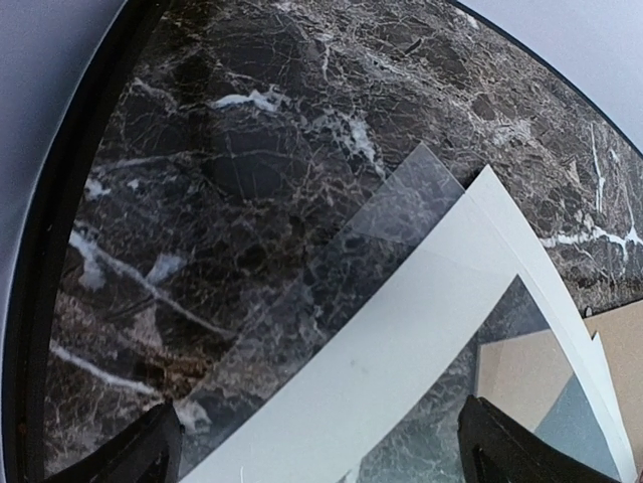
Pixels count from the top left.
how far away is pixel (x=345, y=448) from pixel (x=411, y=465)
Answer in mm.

~37 millimetres

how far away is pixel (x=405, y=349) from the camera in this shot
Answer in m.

~0.136 metres

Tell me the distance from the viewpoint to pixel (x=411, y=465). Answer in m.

~0.133 metres

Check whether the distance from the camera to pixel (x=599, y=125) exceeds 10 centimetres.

Yes

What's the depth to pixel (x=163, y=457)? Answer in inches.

~3.2 inches

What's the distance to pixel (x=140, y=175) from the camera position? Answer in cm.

~11.6 centimetres

